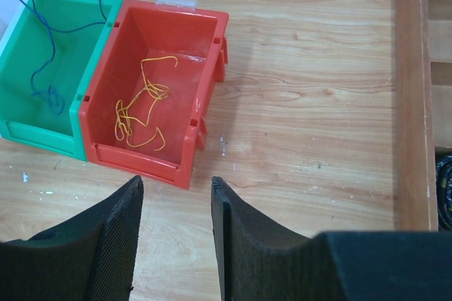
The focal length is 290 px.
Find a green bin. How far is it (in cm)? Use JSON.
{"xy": [50, 133], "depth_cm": 32.1}
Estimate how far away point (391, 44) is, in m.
0.331
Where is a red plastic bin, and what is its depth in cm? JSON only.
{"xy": [157, 30], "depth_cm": 33.4}
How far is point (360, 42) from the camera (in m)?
0.339
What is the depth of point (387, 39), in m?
0.334
